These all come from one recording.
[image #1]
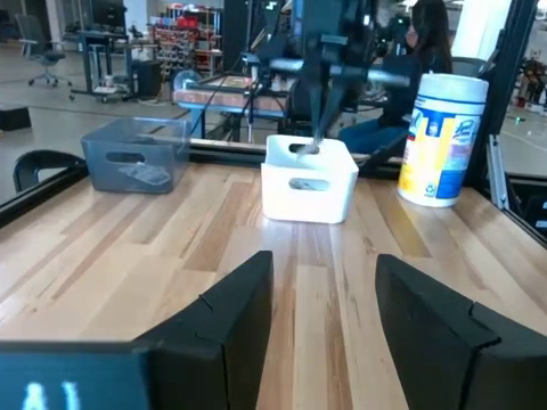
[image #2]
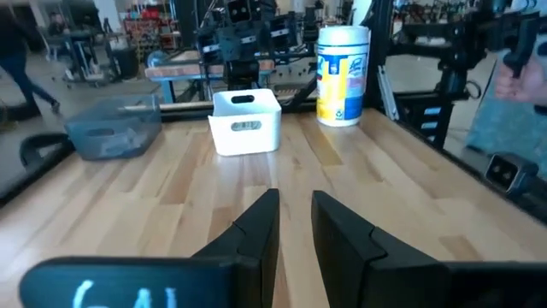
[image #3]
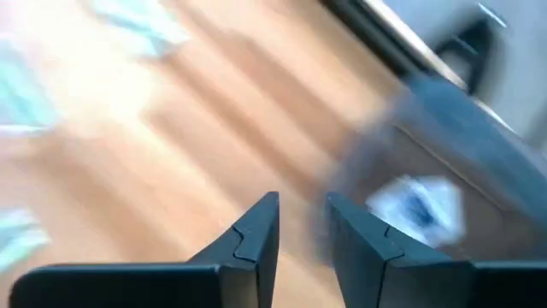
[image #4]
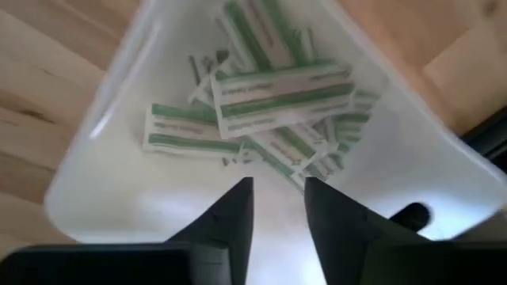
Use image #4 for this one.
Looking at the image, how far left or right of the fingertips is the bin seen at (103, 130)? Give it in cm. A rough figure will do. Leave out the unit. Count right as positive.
-11

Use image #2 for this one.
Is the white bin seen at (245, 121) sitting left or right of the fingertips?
left

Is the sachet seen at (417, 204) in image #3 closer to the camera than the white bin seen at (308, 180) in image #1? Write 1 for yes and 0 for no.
1

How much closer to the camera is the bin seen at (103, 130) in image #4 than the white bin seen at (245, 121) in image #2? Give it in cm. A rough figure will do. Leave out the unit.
34

